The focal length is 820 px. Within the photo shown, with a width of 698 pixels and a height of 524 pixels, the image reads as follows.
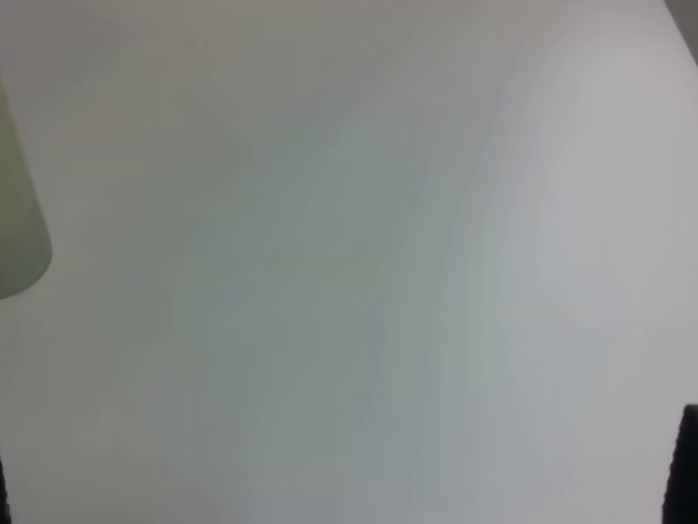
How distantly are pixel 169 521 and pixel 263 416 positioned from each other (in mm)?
60

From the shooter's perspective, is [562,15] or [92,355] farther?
[562,15]

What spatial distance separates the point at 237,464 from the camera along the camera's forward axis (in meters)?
0.34

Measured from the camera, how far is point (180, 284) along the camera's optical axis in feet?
1.32

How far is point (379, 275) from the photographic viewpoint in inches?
16.19

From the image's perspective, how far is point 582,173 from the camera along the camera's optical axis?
0.46m

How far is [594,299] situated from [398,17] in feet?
0.79

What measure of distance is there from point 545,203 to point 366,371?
143 millimetres

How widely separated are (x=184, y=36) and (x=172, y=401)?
26.2 centimetres

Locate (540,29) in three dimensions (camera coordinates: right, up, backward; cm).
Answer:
(12.2, 14.8, -54.1)

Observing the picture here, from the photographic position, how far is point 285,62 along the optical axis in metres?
0.51

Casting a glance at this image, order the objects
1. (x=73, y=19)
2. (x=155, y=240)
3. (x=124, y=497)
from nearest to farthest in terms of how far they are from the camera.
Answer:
(x=124, y=497)
(x=155, y=240)
(x=73, y=19)

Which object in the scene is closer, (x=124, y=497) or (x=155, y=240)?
(x=124, y=497)

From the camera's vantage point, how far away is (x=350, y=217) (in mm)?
435

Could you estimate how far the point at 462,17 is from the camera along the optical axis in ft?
1.80

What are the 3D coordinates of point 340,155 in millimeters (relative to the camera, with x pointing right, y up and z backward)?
(-5, 59, -463)

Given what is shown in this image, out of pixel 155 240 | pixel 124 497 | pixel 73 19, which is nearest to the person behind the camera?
pixel 124 497

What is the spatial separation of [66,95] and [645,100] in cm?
33.9

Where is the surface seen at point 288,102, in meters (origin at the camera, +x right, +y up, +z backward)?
(-0.036, 0.094, -0.490)

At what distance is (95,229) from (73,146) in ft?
0.21

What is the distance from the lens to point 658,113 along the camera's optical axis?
494 millimetres

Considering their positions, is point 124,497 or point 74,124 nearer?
point 124,497

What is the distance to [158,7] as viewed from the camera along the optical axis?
542mm
